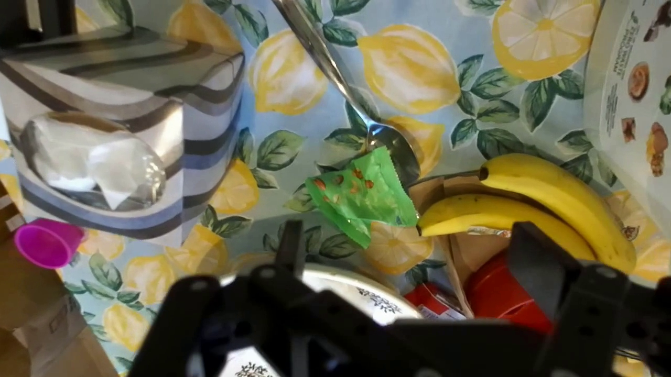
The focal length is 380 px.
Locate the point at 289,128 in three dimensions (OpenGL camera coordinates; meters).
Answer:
(-0.044, 0.057, -0.360)

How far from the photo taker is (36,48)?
9.24 inches

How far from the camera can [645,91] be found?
0.224 metres

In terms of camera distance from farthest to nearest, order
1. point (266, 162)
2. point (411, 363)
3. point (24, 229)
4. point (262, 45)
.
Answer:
point (24, 229) → point (266, 162) → point (262, 45) → point (411, 363)

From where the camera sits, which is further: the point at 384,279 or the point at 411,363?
the point at 384,279

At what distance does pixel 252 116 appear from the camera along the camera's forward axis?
0.359 m

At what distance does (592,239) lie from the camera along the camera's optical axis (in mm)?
339

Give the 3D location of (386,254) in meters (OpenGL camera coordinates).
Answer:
(0.053, -0.070, -0.411)

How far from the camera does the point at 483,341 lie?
0.090m

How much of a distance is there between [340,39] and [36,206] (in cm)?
25.5

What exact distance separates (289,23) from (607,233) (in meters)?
0.324

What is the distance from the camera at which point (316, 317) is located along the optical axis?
0.089 metres

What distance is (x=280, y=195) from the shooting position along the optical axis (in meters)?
0.399

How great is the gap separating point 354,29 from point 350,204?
14.9cm

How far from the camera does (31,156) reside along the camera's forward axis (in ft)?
0.801

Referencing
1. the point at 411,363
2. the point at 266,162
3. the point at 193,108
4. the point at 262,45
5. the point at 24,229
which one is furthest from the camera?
the point at 24,229

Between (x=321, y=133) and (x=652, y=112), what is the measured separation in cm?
23.9

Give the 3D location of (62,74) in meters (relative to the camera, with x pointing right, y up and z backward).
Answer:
(-0.155, 0.065, -0.217)

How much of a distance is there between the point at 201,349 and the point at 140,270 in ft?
1.435

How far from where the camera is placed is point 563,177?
33.8 cm

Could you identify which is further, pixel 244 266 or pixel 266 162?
pixel 244 266

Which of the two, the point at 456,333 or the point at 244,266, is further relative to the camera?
the point at 244,266

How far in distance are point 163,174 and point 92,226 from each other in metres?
0.077
